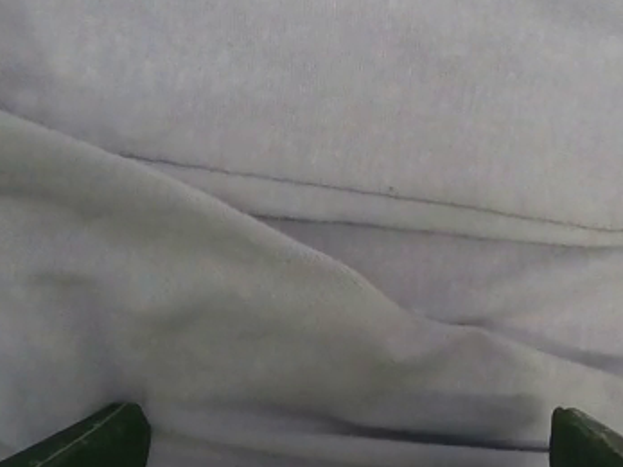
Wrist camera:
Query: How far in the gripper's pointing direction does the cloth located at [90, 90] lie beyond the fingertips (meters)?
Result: around 0.043 m
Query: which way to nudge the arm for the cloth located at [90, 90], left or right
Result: left
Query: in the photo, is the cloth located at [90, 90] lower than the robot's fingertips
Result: no
